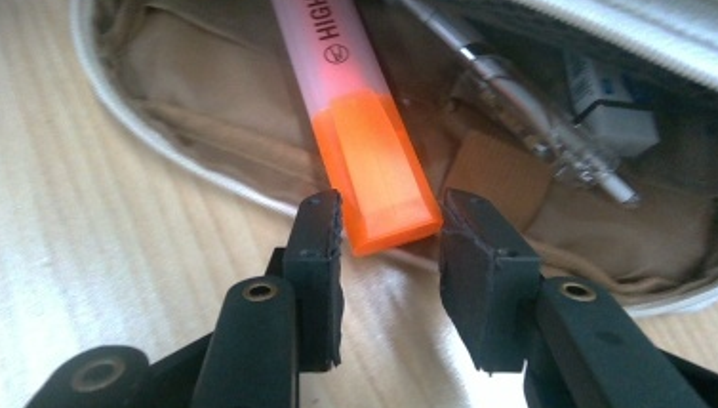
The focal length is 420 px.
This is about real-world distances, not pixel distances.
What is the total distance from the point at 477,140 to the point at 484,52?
2.5cm

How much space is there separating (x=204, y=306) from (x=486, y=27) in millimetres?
126

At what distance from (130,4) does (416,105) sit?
0.328ft

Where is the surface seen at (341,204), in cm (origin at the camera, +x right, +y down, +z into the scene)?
(-0.4, 0.0, 9.2)

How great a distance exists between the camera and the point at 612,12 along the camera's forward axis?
0.07 m

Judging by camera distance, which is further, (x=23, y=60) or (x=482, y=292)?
(x=23, y=60)

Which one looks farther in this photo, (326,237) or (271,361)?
(326,237)

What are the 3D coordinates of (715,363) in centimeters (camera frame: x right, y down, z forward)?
(9.6, 4.3, 11.3)

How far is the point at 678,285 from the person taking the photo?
11.5 centimetres

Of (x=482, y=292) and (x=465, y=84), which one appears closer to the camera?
(x=482, y=292)

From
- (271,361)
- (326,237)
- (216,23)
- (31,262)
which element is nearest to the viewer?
(271,361)

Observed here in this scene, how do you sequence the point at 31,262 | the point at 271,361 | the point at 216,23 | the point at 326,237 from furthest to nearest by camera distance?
the point at 216,23 > the point at 31,262 > the point at 326,237 > the point at 271,361

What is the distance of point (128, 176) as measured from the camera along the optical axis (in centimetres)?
12.7

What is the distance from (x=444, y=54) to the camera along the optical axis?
0.456 feet

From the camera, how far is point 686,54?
2.60 inches

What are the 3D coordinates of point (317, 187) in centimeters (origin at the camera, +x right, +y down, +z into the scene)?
(-1.2, -0.5, 12.2)

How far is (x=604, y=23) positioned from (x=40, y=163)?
15.4cm

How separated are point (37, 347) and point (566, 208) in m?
0.15

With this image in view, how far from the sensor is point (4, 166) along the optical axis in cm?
12.7

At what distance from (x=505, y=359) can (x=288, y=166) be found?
7.9 centimetres

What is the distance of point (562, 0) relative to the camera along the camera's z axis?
70 mm

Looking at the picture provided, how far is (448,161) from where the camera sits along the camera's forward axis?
12.6 cm

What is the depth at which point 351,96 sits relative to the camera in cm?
9.9
